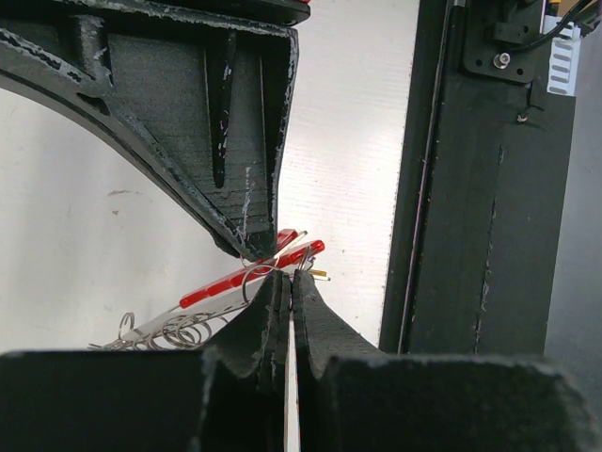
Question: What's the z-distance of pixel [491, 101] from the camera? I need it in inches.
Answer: ~14.7 inches.

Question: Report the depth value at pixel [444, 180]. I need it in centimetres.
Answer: ~36.7 centimetres.

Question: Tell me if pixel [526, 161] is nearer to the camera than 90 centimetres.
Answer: Yep.

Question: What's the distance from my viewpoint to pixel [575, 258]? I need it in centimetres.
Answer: ~37.9 centimetres.

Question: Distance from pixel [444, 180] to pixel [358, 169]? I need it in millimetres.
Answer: ~80 millimetres.

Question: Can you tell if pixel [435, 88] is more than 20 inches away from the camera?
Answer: Nope.

